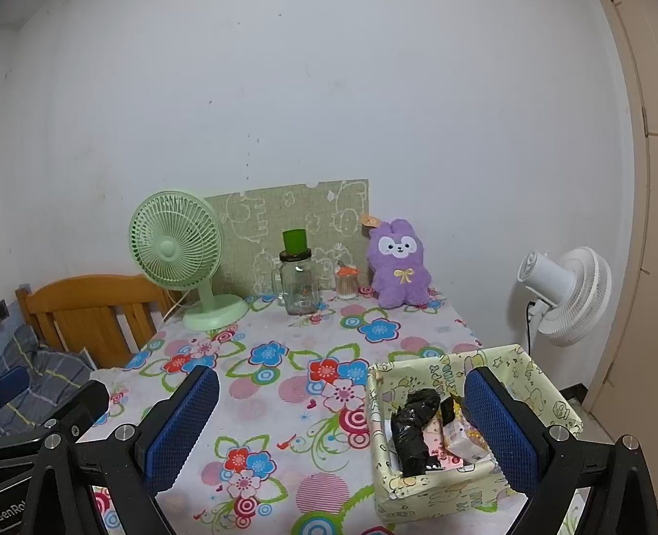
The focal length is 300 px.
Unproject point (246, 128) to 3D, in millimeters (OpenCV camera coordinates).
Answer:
(-206, -349, 667)

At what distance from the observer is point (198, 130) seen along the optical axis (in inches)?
26.08

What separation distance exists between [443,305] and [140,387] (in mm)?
650

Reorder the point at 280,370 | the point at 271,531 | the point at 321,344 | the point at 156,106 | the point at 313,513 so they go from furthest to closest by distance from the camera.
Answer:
the point at 156,106, the point at 321,344, the point at 280,370, the point at 313,513, the point at 271,531

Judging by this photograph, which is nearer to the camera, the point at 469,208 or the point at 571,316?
the point at 571,316

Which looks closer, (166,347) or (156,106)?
(166,347)

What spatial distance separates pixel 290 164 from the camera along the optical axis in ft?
2.295

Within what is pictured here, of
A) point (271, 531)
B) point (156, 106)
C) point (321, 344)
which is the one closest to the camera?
point (271, 531)

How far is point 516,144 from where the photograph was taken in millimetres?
664

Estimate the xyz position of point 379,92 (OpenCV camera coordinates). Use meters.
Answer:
(0.120, -0.435, 0.640)

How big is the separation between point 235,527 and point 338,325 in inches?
17.22

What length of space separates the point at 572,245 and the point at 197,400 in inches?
42.84

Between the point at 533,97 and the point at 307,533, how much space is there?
1.067 m

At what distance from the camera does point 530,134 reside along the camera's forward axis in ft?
2.138

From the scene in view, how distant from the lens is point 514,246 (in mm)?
756

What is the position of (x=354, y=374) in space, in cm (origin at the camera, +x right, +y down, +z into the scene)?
(3.9, 16.7, 44.4)

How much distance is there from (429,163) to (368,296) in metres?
0.372

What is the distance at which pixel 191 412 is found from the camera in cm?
8.3

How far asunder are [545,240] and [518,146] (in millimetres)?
306

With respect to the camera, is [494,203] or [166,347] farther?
[494,203]

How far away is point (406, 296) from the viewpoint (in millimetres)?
638

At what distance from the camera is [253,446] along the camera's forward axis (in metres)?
0.316

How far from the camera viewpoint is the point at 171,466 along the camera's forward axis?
0.064 meters
